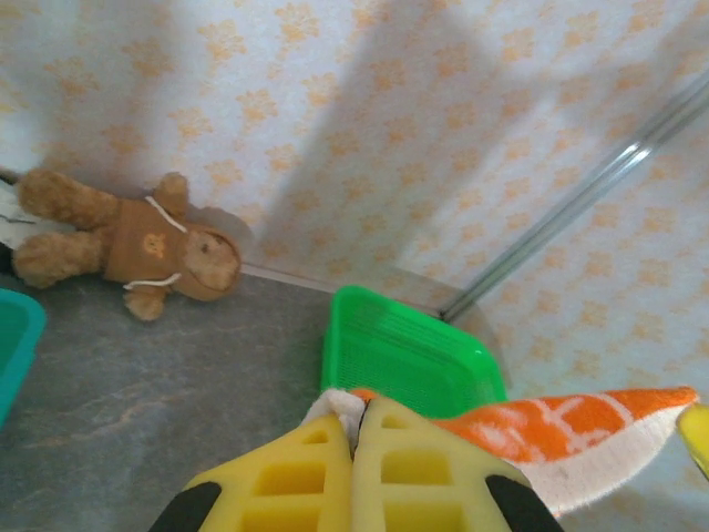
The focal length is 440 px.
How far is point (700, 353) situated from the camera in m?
0.65

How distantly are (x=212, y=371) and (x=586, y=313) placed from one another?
66.9 cm

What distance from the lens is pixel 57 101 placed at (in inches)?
21.51

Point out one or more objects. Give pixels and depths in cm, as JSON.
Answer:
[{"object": "towel", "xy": [576, 427], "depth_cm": 18.0}]

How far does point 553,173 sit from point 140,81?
700 millimetres

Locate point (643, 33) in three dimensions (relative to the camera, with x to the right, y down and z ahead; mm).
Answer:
(428, -340, 629)

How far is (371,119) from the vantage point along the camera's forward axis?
0.66 meters

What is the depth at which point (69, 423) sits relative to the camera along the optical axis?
489mm

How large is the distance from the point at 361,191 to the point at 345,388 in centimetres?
33.8

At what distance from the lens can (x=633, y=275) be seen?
2.473ft

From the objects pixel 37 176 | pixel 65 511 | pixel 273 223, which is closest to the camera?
pixel 65 511

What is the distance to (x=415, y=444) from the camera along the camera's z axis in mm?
73

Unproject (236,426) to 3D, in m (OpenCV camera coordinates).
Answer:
(-0.154, 0.218, 0.594)

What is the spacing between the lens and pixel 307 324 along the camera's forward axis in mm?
792

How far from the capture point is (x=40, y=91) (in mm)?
535

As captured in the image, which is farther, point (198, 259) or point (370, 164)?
point (370, 164)

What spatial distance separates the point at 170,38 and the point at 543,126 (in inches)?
22.81

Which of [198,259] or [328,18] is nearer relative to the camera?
[328,18]
